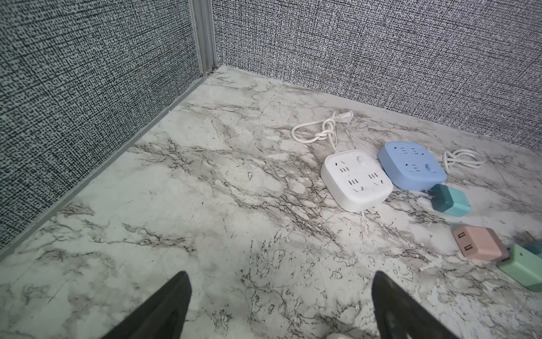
Suppose a robot drags the teal plug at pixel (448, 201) a little to the left. Relative to the image, is that toward the centre or away from the centre?
toward the centre
Suppose the teal plug and a cup placed at the exact middle of the image trade positions. Which way does the cup travel, left or right?
right
